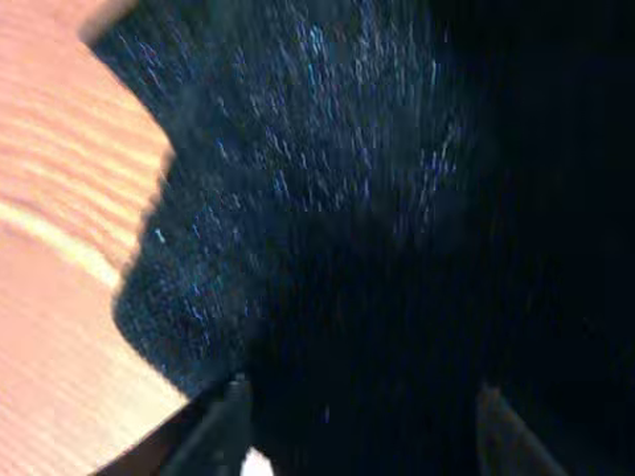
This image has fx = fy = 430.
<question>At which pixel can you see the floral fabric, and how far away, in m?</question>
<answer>no floral fabric in this image</answer>
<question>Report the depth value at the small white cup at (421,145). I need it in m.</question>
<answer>not in this picture</answer>
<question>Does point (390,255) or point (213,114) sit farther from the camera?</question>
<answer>point (213,114)</answer>
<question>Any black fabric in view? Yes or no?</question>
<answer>yes</answer>
